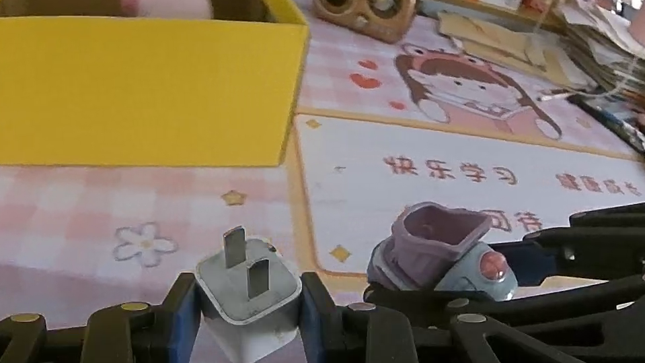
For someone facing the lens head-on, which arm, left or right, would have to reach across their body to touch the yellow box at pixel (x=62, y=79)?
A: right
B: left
B: left
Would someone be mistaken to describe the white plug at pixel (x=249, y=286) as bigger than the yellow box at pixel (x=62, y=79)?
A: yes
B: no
A: yes
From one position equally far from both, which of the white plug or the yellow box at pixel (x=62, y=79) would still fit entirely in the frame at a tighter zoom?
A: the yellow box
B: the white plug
B: the white plug
